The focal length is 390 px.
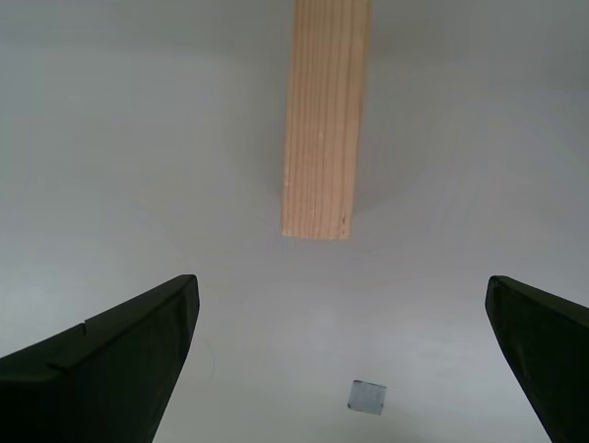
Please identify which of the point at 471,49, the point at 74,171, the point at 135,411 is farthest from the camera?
the point at 74,171

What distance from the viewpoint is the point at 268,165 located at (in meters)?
0.254

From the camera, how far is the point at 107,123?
0.865ft

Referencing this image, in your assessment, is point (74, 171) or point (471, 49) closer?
point (471, 49)

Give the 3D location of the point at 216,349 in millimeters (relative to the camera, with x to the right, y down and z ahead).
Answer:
(-56, 93, 279)

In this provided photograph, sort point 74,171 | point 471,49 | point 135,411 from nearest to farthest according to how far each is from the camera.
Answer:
point 135,411 → point 471,49 → point 74,171

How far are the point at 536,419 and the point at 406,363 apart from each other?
0.097 meters

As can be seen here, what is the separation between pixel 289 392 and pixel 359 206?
0.470 ft

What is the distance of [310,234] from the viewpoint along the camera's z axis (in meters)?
0.195

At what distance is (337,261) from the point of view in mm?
260

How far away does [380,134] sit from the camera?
0.795 feet

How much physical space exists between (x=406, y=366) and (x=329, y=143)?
169 millimetres

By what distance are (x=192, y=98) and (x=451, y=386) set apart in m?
0.262

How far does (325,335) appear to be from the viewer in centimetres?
26.8

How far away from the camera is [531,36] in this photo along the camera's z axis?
0.724 feet

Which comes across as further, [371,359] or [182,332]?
[371,359]

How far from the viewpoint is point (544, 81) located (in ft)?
0.734

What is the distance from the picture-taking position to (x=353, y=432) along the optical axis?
27.6cm

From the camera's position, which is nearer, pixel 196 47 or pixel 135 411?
pixel 135 411

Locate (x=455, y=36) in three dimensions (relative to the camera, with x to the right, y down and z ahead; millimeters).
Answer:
(96, -109, 227)

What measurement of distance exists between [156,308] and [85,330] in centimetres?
1.4

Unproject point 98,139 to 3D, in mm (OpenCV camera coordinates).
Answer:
(-133, -56, 266)

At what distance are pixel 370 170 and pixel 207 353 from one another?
174 millimetres
